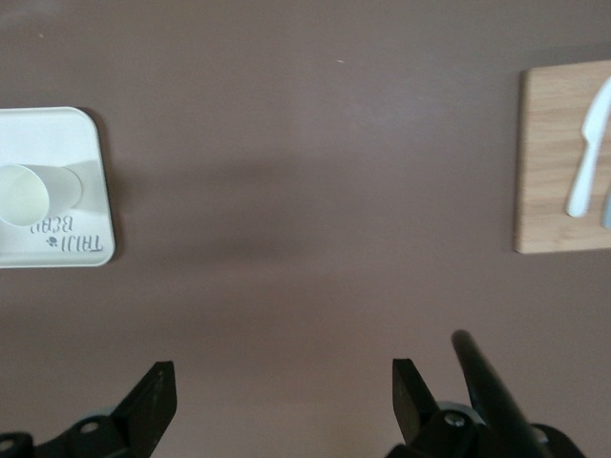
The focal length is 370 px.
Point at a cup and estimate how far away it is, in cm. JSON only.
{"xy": [36, 193], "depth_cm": 48.4}
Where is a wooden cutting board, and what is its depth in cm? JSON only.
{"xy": [558, 93], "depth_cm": 45.1}
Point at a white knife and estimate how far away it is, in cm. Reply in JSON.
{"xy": [593, 129], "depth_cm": 45.8}
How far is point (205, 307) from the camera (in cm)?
55.0
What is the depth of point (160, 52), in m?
0.47
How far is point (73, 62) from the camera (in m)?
0.47
